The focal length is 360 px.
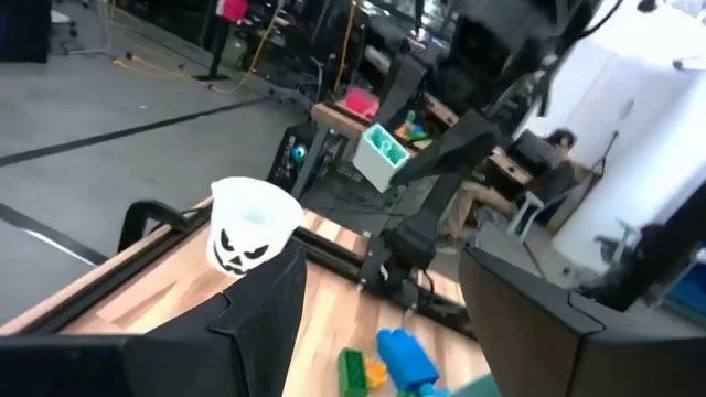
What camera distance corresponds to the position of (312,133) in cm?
250.8

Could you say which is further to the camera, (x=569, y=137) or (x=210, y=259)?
(x=569, y=137)

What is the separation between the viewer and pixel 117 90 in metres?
3.044

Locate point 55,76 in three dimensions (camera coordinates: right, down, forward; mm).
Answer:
(-2358, -988, 2783)

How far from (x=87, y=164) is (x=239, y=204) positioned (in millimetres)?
1997

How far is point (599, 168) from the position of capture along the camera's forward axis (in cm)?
391.4

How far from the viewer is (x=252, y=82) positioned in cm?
477.5

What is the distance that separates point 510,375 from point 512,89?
233 mm

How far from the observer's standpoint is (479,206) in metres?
3.157

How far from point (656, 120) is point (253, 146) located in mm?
4040

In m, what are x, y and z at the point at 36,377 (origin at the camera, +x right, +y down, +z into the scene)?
(-0.032, 0.018, 0.035)

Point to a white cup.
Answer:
[254, 224]

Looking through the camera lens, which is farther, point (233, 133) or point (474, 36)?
point (233, 133)

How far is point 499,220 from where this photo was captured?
3057 millimetres

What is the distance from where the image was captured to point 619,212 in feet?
12.009

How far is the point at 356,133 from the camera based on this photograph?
189.9 centimetres

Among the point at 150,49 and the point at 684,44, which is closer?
the point at 684,44

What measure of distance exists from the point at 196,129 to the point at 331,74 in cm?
196.8
